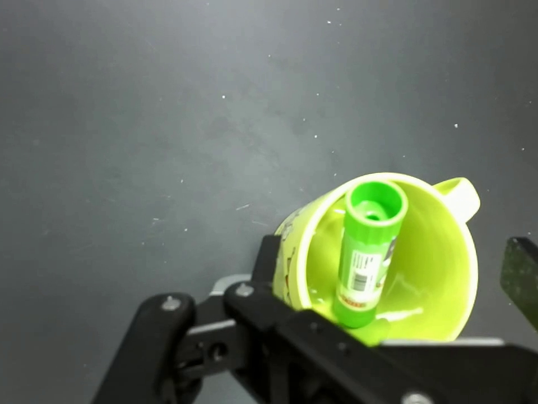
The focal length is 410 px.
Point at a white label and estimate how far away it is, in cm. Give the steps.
Pixel: (362, 264)
Edges: (350, 270), (377, 274)
Apparent span = sqrt((377 - 350)**2 + (274 - 270)**2) = 27 px
Physical span ~ 1.3 cm
Depth = focal length * physical span / apparent span = 410 * 1.3 / 27 = 19.7 cm
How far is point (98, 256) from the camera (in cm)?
23.6
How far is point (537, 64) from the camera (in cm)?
34.1
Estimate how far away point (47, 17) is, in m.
0.243
